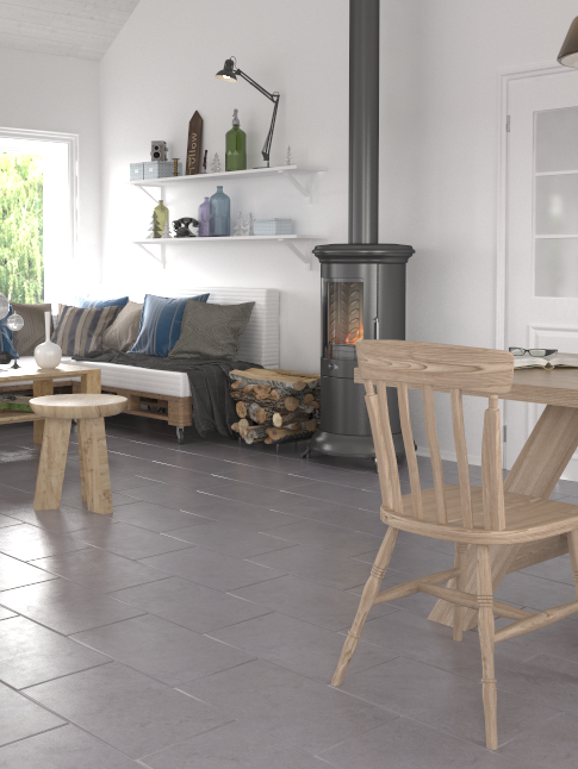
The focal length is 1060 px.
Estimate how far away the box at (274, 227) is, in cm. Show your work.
Endpoints: (253, 227), (294, 226)
True span ≈ 25.4 cm
Apparent span = √((294 − 253)² + (227 − 226)²) = 41 px
Depth = focal length × true span ÷ apparent span = 1060 × 25.4 ÷ 41 = 656.7 cm
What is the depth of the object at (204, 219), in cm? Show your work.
Endpoints: (204, 197), (204, 237)
True span ≈ 26.5 cm
Apparent span = 237 − 197 = 40 px
Depth = focal length × true span ÷ apparent span = 1060 × 26.5 ÷ 40 = 702.2 cm
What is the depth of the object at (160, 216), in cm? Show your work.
Endpoints: (162, 199), (158, 238)
True span ≈ 27.5 cm
Apparent span = √((162 − 158)² + (238 − 199)²) = 39 px
Depth = focal length × true span ÷ apparent span = 1060 × 27.5 ÷ 39 = 747.4 cm
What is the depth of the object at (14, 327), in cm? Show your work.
Endpoints: (14, 310), (14, 368)
True span ≈ 33.1 cm
Apparent span = 368 − 310 = 58 px
Depth = focal length × true span ÷ apparent span = 1060 × 33.1 ÷ 58 = 604.9 cm
